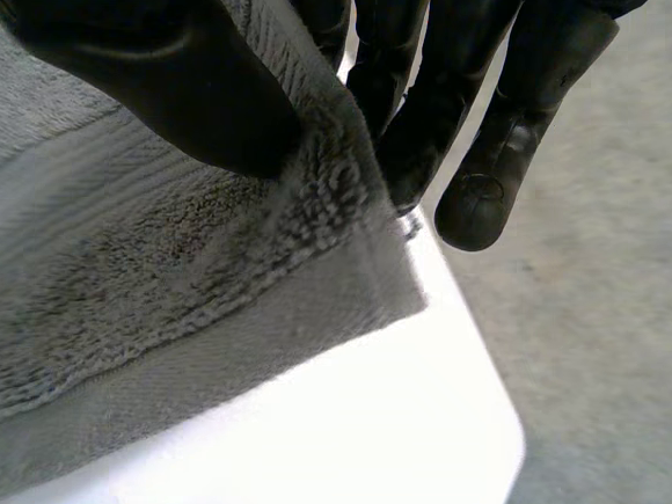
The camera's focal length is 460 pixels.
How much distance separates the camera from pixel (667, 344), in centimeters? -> 55.9 centimeters
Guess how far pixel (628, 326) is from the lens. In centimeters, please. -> 57.9 centimeters
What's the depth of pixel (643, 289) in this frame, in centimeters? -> 56.2 centimeters
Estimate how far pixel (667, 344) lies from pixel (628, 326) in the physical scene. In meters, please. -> 0.045 meters
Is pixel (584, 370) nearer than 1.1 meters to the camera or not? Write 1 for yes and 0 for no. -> 1
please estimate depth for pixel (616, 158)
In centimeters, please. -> 55.1 centimeters
